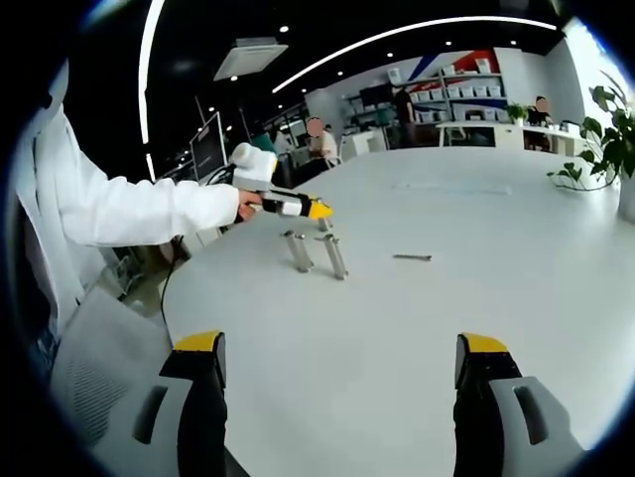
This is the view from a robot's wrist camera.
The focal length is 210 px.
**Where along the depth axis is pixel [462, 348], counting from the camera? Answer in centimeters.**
7.8 centimeters.

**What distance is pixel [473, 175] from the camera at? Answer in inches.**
17.8 inches.

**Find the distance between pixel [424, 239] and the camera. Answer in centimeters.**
29.1 centimeters.

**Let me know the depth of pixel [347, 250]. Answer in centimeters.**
32.8 centimeters.

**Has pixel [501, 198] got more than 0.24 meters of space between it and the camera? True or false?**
True.

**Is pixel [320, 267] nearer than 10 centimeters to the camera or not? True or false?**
False.

